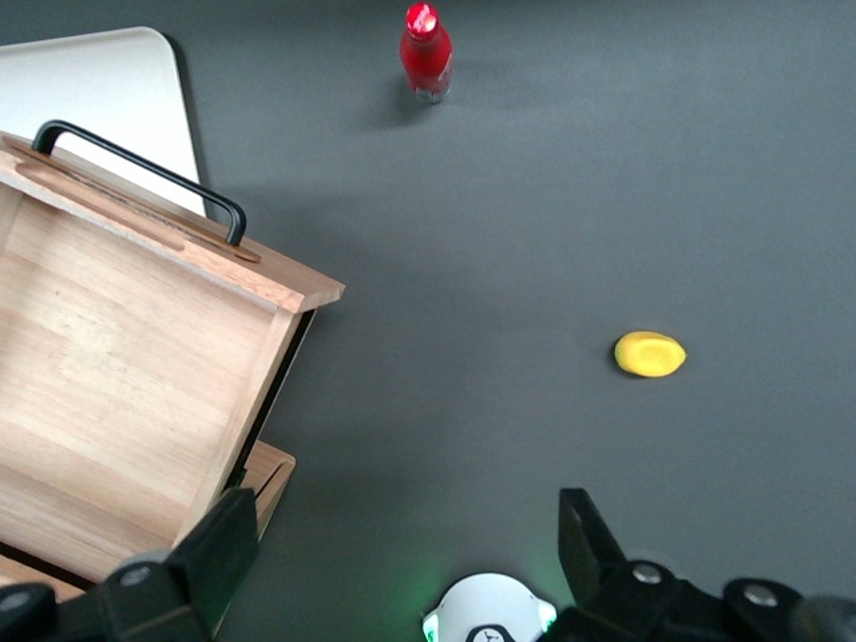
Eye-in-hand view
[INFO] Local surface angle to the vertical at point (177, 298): 88°
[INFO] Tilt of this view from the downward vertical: 10°
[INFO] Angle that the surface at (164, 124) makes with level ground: 1°
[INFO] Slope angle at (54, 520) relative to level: 86°
